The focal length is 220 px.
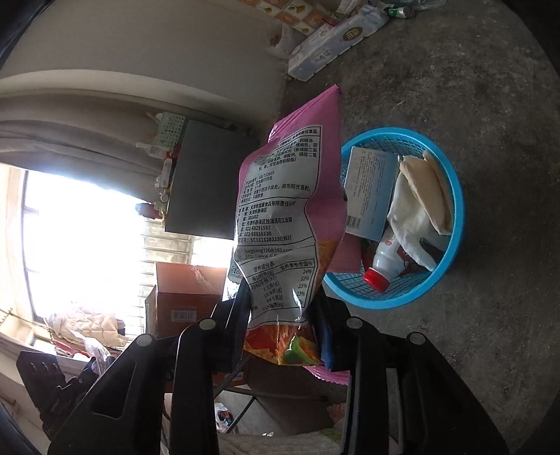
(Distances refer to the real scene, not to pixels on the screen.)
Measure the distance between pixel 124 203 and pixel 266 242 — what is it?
236.3 centimetres

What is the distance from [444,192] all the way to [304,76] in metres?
0.872

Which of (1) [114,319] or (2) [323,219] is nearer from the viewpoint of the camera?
(2) [323,219]

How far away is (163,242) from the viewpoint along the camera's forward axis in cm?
213.4

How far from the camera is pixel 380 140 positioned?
26.1cm

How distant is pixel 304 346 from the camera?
8.6 cm

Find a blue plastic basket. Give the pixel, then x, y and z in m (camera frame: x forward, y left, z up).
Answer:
(452, 252), at (0.167, -0.178, -0.021)

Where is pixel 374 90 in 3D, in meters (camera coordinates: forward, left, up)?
(0.496, -0.288, 0.423)

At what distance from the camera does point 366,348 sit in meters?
0.061

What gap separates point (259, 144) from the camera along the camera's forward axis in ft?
3.568

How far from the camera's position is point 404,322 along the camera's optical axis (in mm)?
376

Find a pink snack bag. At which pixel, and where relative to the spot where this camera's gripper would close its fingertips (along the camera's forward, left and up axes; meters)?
[287,217], offset (-0.030, -0.003, 0.043)

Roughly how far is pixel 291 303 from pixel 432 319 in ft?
1.327

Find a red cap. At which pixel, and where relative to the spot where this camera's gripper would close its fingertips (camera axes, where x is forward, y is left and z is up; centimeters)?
(377, 280), offset (13.7, -13.4, -2.9)

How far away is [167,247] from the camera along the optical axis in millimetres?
2169

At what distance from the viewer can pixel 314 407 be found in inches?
20.90

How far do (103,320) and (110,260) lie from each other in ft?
2.185

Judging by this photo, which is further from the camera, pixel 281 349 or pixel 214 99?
pixel 214 99

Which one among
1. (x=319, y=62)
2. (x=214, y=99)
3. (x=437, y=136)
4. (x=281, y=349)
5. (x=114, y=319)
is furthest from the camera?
(x=114, y=319)

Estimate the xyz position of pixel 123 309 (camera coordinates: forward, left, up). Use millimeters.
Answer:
(1958, 1854, -929)
